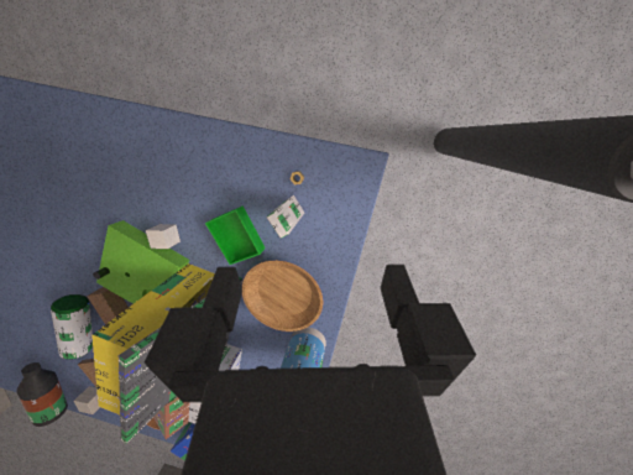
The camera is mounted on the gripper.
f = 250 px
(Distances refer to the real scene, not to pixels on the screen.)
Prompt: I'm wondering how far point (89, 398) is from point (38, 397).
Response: 112 mm

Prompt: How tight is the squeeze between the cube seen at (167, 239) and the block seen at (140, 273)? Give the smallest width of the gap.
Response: 8 mm

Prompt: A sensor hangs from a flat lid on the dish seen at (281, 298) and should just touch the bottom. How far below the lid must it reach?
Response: 16 mm

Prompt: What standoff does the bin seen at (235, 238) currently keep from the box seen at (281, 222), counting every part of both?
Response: 68 mm

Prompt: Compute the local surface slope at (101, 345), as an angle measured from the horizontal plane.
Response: 1 degree

